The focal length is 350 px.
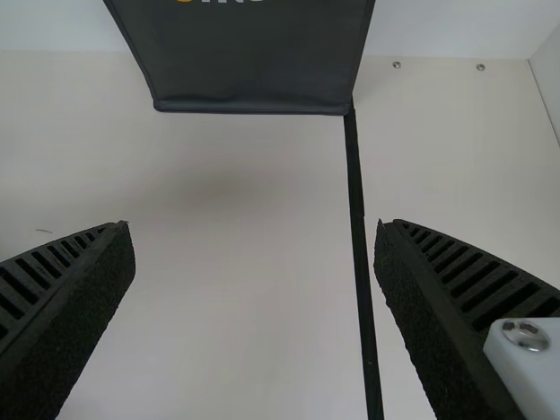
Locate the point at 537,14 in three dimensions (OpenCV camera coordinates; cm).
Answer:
(37.2, -28.3, 50.4)

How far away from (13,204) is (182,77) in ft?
0.938

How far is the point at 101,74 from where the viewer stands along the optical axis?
0.563 meters

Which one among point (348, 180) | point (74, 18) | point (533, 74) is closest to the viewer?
point (348, 180)

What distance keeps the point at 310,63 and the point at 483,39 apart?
303mm

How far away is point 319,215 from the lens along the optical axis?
0.468 m

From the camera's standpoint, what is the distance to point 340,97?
51.1cm

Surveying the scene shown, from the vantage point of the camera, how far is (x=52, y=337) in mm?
70

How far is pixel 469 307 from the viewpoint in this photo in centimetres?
7.6

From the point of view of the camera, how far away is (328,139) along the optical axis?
51.5cm

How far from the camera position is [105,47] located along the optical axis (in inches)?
22.54

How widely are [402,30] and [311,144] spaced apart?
0.762 feet

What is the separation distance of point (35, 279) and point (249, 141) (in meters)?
0.447

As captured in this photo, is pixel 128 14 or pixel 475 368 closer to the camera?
pixel 475 368

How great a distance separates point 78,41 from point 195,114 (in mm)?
239

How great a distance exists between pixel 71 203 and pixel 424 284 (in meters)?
0.504

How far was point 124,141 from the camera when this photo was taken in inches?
20.19

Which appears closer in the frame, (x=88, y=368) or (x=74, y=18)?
(x=88, y=368)

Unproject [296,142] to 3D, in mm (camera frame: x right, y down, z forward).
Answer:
(24, -99, 513)

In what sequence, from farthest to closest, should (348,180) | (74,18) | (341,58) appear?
(74,18) → (348,180) → (341,58)

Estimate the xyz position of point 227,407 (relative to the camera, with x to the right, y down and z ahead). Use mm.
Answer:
(-56, 213, 378)

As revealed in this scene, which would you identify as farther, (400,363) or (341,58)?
(341,58)

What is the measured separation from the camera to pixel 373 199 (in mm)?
477
